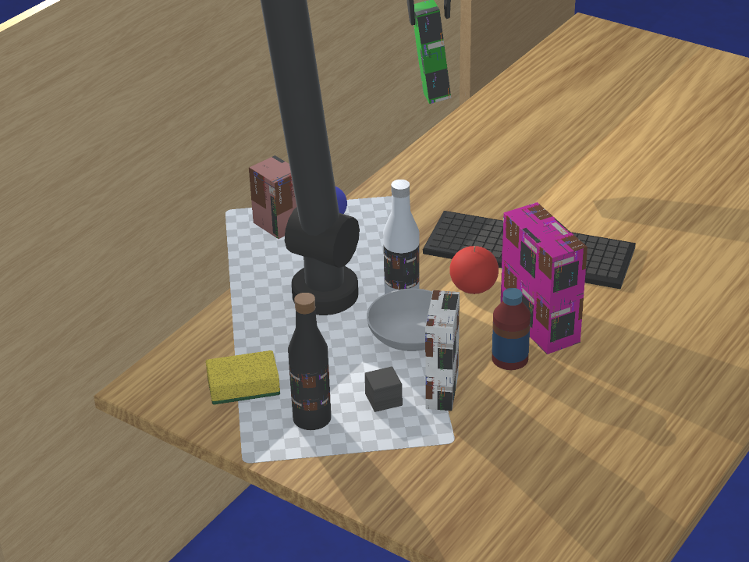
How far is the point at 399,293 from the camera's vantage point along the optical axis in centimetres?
252.5

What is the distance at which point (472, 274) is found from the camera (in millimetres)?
2532

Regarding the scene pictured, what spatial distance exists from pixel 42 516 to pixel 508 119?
4.008 feet

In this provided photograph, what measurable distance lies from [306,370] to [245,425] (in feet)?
0.515

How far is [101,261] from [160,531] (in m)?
0.755

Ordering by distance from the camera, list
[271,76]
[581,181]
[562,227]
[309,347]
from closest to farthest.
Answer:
[309,347], [562,227], [581,181], [271,76]

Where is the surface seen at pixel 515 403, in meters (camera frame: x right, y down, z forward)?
(0.221, 0.193, 2.347)

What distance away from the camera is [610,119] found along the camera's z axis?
3.051 metres

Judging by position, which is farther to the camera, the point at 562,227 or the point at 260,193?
the point at 260,193

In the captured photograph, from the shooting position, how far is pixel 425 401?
2.332 metres

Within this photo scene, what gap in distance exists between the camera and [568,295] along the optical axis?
2392 mm

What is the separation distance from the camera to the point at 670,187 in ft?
9.320

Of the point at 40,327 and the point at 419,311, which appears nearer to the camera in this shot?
the point at 419,311

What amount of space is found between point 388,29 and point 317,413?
4.476 feet

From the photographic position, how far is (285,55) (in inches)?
87.25

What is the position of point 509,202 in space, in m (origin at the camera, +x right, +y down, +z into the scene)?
(0.253, -0.147, 2.812)

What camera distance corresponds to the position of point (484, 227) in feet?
8.911
